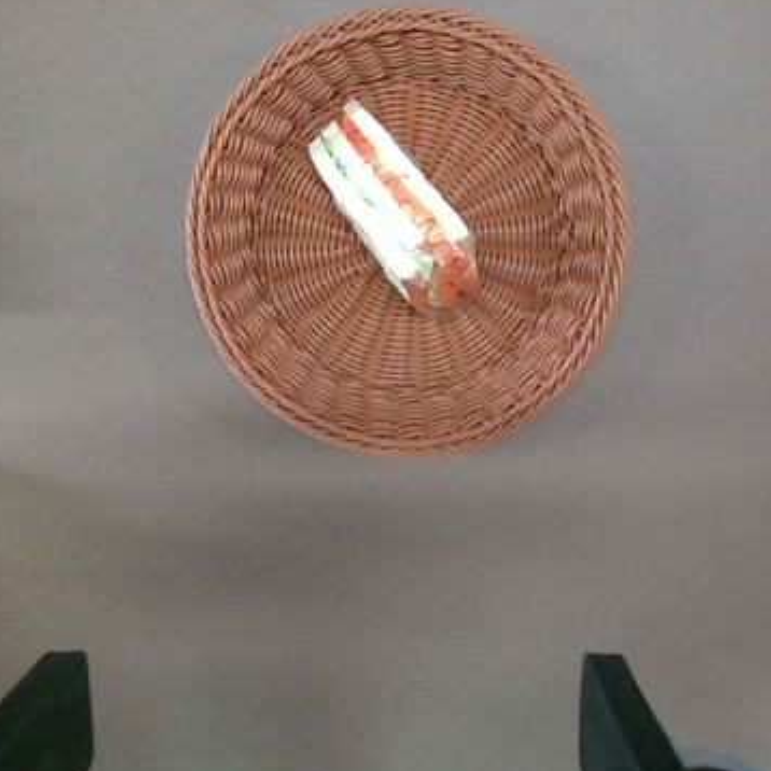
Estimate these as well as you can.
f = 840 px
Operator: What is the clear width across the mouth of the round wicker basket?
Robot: 273 mm
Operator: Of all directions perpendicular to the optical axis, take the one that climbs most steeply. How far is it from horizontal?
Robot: 12°
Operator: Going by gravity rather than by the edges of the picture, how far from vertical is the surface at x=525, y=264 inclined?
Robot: 84°
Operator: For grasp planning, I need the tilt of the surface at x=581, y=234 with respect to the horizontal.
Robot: 58°
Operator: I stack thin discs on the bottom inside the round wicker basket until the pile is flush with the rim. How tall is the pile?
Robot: 51 mm
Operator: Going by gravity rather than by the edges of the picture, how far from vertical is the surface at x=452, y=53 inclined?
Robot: 28°
